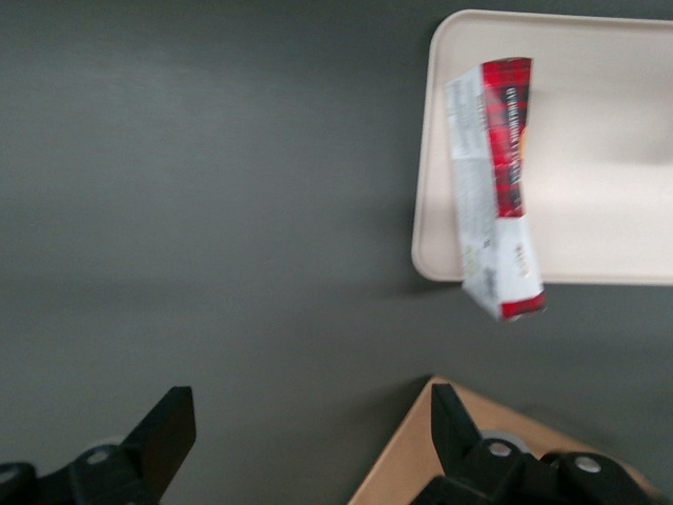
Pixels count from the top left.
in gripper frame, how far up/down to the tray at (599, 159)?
You'd move 111 mm up.
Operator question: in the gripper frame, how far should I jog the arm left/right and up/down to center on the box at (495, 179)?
Move the gripper 135 mm right and 87 mm up.
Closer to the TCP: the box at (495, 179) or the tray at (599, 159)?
The box is closer.
